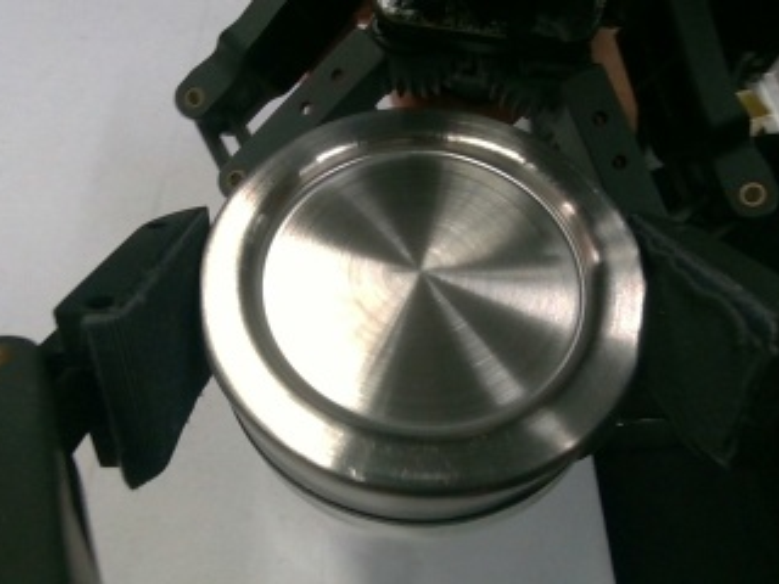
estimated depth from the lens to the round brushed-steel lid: 8.5 cm
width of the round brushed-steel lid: 6.7 cm
